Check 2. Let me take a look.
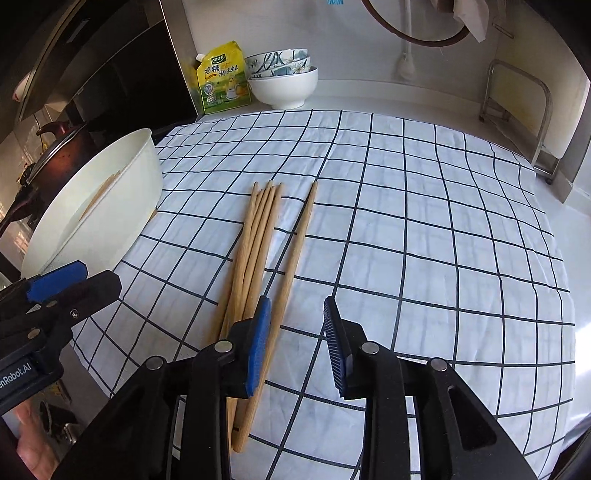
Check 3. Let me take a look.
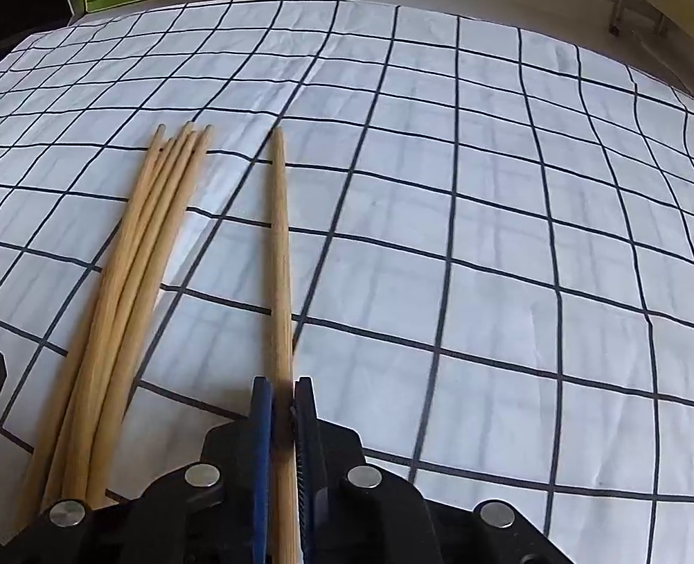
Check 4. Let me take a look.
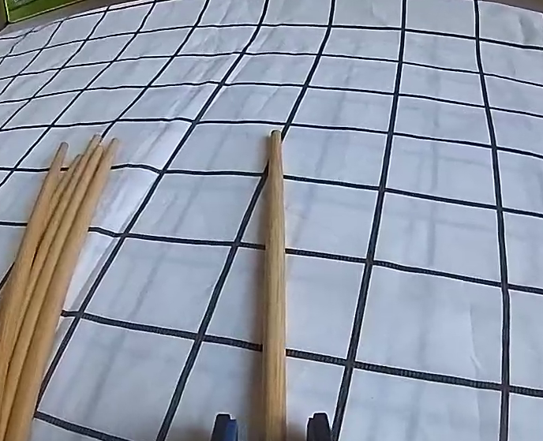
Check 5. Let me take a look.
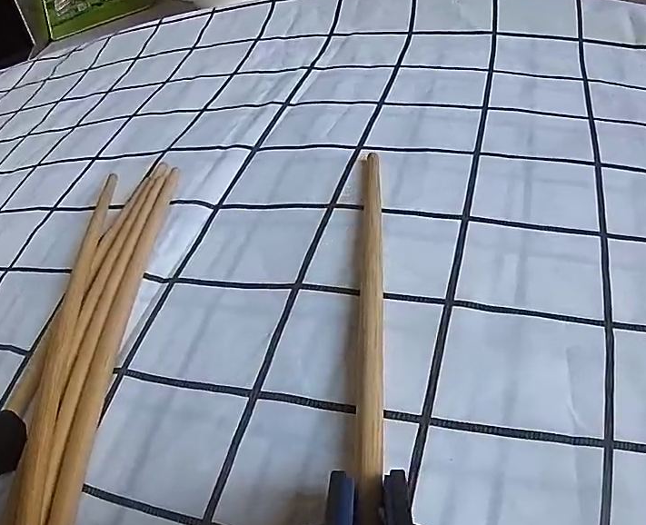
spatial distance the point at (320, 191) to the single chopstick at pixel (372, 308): 66 millimetres.
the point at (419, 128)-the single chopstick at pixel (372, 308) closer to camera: The single chopstick at pixel (372, 308).
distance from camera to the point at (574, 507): 109 millimetres.
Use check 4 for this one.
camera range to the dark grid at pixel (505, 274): 152 millimetres.
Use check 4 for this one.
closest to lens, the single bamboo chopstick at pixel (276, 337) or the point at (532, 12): The single bamboo chopstick at pixel (276, 337).
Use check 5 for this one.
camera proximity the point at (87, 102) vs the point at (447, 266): The point at (447, 266).
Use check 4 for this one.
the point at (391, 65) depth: 265 millimetres.
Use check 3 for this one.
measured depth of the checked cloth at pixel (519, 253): 167 millimetres.
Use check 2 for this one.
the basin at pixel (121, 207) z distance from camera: 177 millimetres.
